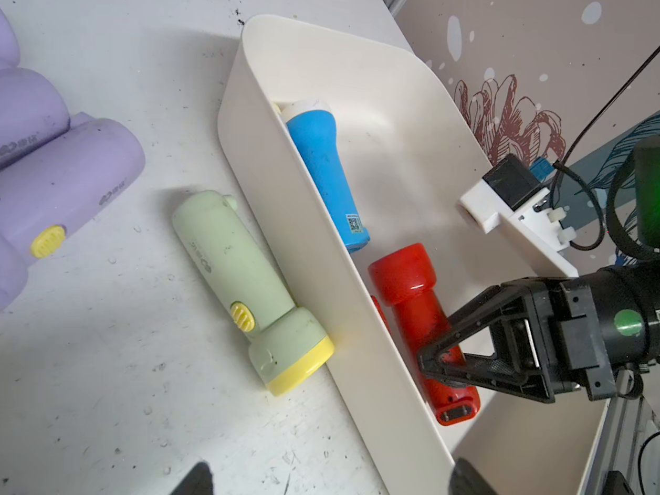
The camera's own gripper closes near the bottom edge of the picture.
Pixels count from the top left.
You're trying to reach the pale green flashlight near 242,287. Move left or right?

left

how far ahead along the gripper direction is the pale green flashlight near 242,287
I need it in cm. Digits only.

11.4

